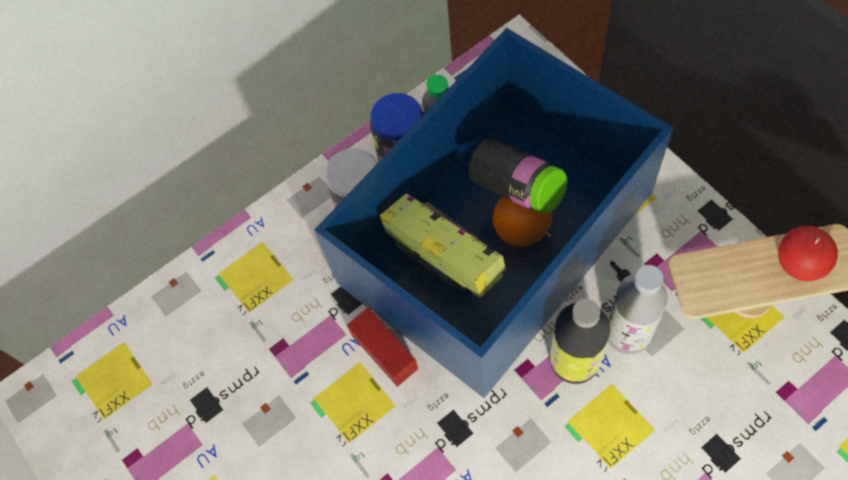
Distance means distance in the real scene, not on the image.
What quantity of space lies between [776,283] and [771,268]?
0.020m

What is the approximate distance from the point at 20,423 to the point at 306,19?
72.5 centimetres

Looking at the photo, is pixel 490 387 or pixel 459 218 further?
pixel 459 218

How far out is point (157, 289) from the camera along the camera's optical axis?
1266 mm

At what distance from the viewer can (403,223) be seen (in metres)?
1.146

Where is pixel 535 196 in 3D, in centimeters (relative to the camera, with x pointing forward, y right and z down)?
(112.1, 13.8, -5.4)

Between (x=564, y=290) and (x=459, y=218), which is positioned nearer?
(x=564, y=290)

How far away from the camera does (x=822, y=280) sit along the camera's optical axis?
3.608 ft

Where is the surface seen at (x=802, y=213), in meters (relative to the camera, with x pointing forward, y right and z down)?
(1.550, 0.649, -0.045)

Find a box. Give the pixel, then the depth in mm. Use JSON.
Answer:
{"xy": [444, 245], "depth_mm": 1108}

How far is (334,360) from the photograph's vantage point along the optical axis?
1.202 metres

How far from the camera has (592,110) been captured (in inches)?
47.11

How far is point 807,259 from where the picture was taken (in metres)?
1.054

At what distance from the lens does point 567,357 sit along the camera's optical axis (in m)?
1.079

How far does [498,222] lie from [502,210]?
18 mm

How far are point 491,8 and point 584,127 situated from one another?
4.244 ft

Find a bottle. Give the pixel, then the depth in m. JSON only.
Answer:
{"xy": [579, 341], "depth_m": 1.040}

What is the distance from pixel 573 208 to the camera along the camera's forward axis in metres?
1.267
